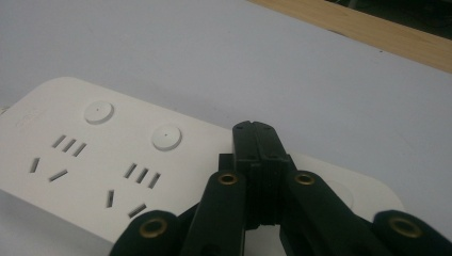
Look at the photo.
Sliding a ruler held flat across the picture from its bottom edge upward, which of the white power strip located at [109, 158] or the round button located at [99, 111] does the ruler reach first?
The white power strip
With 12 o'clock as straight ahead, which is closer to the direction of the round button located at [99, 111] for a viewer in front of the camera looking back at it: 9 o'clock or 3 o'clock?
3 o'clock
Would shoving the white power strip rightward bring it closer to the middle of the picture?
Yes
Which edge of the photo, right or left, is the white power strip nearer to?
Left
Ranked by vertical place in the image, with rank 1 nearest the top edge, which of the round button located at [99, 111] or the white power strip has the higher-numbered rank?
The white power strip
